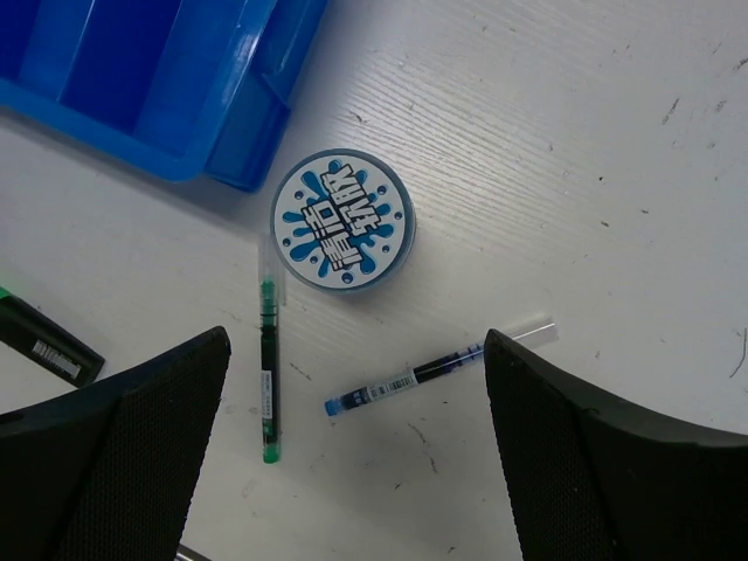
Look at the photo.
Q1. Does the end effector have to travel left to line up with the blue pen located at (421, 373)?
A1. No.

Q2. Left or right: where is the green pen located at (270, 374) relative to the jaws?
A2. Left.

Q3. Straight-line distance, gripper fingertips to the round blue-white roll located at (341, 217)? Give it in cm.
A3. Close to 6.9 centimeters.

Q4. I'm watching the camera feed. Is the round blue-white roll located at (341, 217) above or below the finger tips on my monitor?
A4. The round blue-white roll located at (341, 217) appears above the finger tips in the picture.

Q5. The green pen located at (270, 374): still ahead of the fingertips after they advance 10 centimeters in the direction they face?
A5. No.

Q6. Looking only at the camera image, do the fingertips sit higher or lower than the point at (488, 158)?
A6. The fingertips are lower in the camera image.

